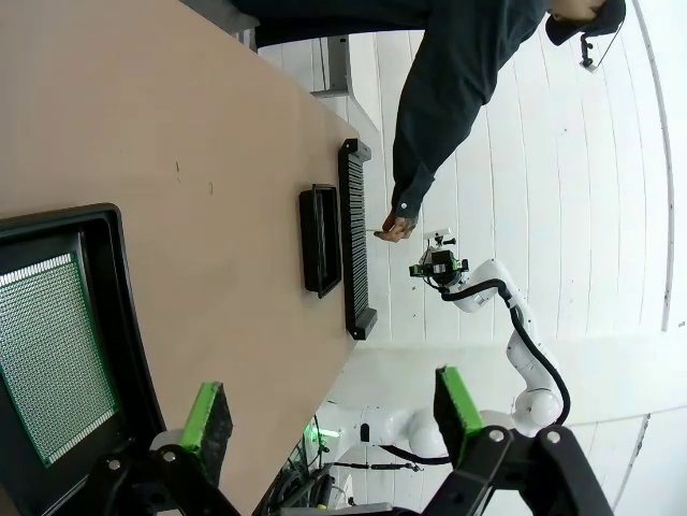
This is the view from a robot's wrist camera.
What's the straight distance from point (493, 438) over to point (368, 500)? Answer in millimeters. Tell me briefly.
Straight line: 2894 millimeters.
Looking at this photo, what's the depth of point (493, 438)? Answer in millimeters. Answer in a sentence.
It's about 95 millimeters away.
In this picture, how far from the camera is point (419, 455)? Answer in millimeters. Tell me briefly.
Maybe 955 millimeters.
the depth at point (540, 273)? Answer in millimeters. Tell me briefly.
Maybe 1944 millimeters.
